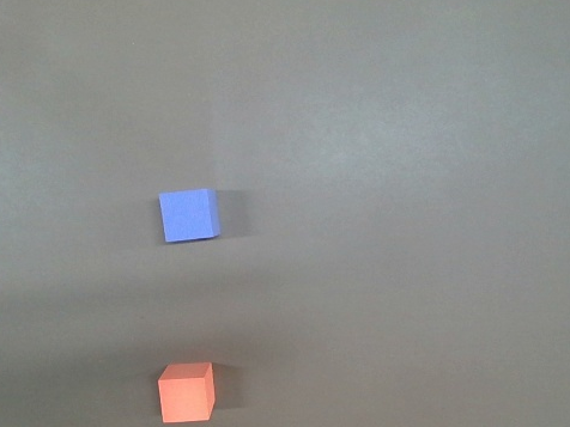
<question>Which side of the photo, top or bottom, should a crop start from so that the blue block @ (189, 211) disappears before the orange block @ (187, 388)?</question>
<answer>Top.</answer>
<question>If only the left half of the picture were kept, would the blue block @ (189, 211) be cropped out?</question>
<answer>No.</answer>
